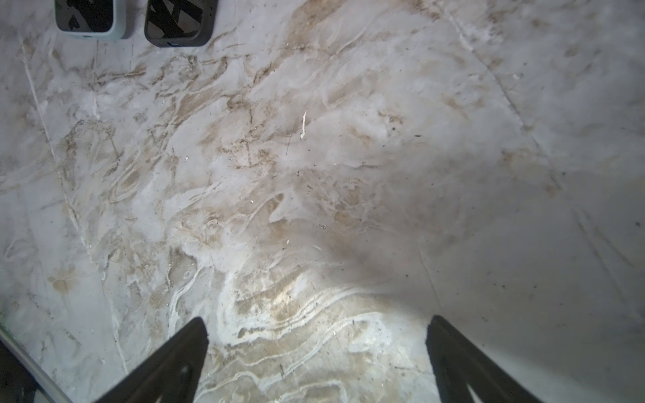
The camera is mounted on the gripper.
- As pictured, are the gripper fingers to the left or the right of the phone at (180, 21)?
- right
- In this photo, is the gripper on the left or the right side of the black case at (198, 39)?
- right
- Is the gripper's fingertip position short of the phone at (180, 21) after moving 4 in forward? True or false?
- true
